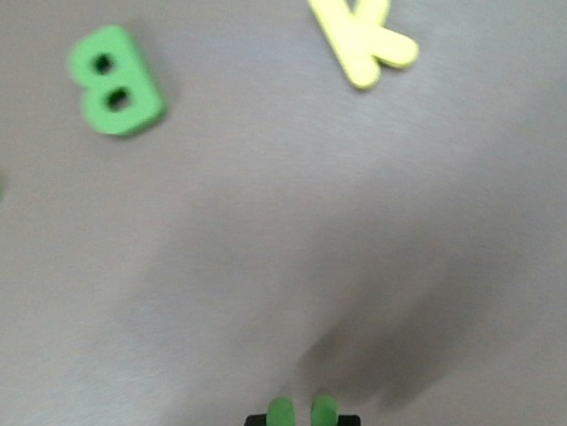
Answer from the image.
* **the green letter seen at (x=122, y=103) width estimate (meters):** 0.024
